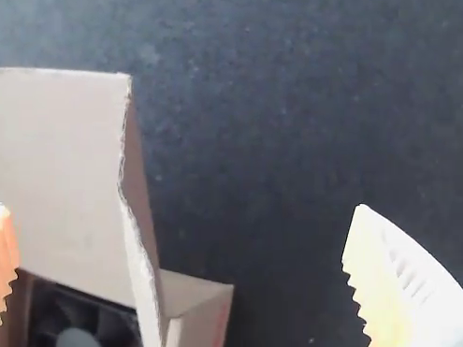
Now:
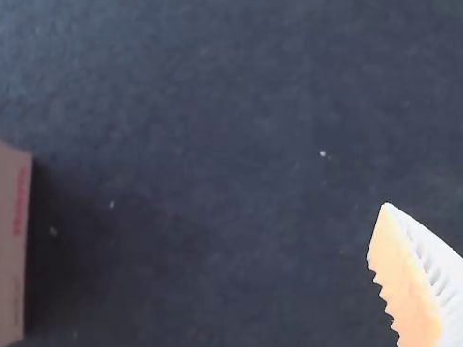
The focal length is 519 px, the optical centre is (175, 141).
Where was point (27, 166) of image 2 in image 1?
[229, 300]
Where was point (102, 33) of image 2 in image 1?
[314, 159]
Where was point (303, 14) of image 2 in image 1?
out of view
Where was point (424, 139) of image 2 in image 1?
out of view
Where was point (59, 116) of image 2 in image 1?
[262, 248]
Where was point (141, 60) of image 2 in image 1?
[354, 197]
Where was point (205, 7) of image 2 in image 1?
[424, 139]
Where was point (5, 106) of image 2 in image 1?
[202, 227]
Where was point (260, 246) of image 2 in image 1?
out of view
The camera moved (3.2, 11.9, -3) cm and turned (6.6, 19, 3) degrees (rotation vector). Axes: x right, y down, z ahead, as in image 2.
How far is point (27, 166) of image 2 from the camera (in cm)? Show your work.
In image 1: (229, 300)
Lens distortion: too large to triangulate
Depth by eye ≈ 32.4 cm
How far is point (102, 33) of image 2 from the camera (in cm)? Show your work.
In image 1: (314, 159)
Lens distortion: too large to triangulate
Depth by eye ≈ 34.5 cm
